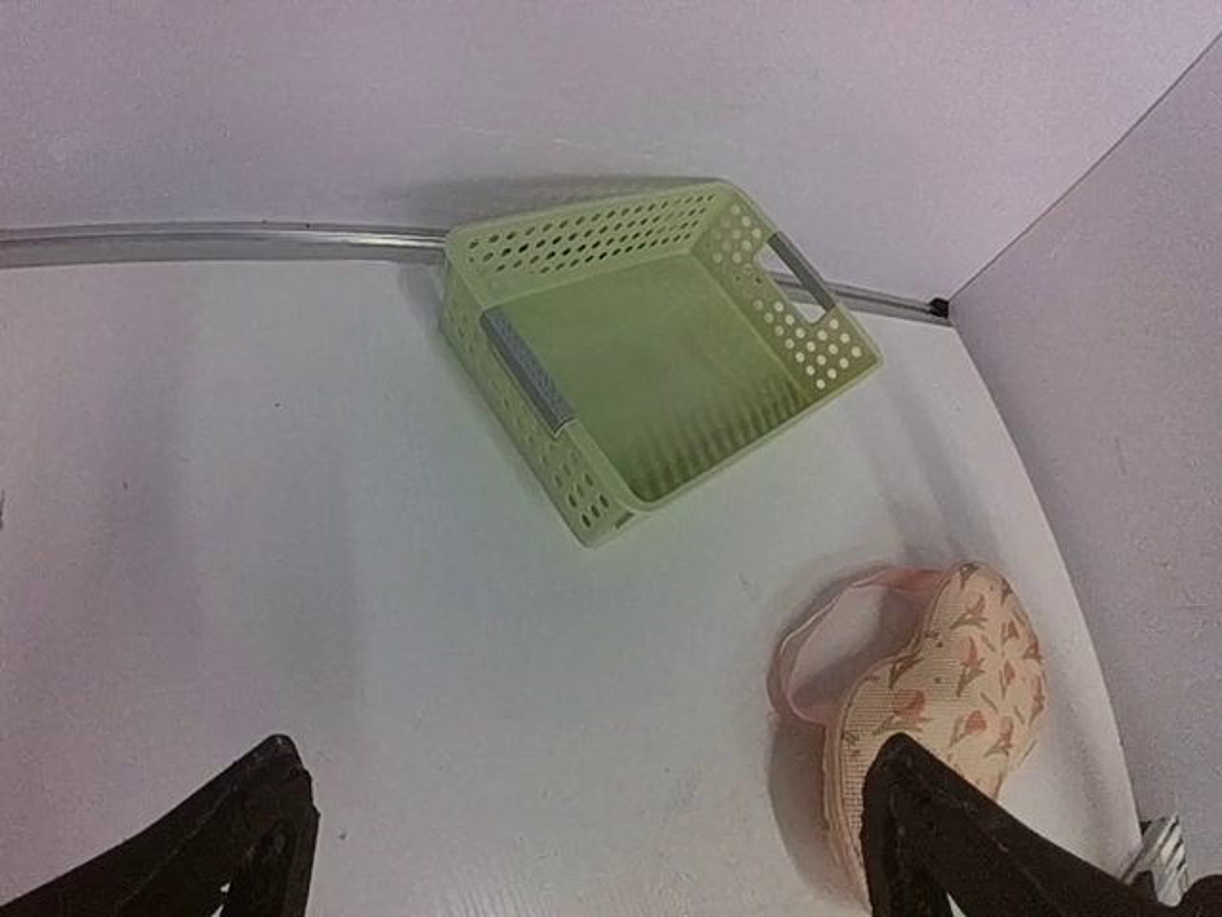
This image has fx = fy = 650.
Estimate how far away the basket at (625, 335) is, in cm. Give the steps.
Actual size ≈ 22.0 cm
Opposite edges: (572, 205), (734, 459)
Size in pixels = √((734 − 572)² + (459 − 205)²) = 301 px
Distance = focal length × actual size / size in pixels = 650 × 22.0 / 301 = 47.5 cm
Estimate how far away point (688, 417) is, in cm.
48.4
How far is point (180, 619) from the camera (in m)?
0.284
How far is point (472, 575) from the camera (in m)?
0.363
